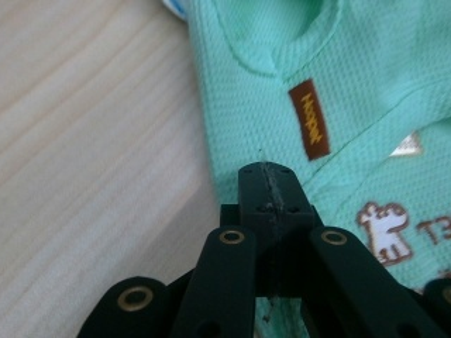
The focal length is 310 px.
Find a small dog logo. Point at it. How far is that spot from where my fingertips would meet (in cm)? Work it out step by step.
Where the fingertips would meet: pixel (262, 189), depth ≈ 11.4 cm
Small dog logo: pixel (382, 221), depth ≈ 12.1 cm
Ahead = object depth - fingertip depth = 12.1 - 11.4 = 0.7 cm
Right of the fingertips ≈ 4.8 cm
Down from the fingertips ≈ 1.3 cm
Straight-line distance = √(ahead² + right² + down²) = √(0.7² + 4.8² + 1.3²) = 5.0 cm
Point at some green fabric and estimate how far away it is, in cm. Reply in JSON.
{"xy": [416, 66], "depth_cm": 13.6}
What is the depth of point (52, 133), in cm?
12.3
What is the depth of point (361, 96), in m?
0.128
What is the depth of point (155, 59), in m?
0.137
